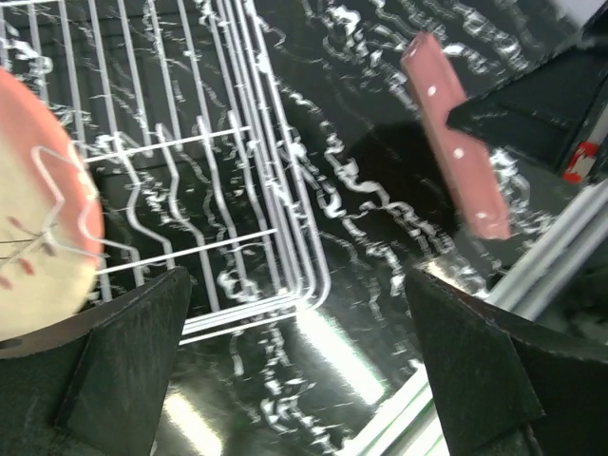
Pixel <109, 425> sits 8.6 cm from the camera.
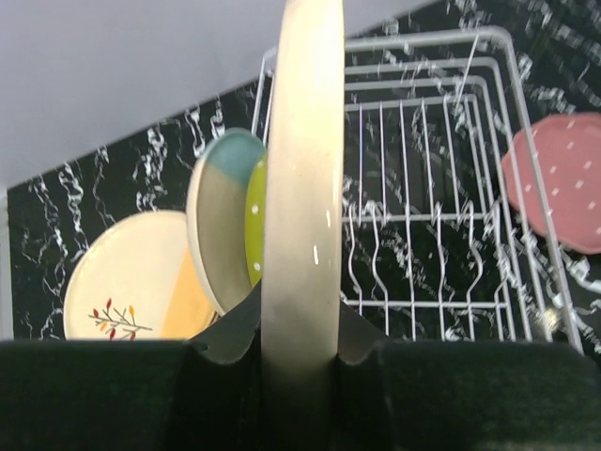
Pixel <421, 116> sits 55.0 cm from the camera.
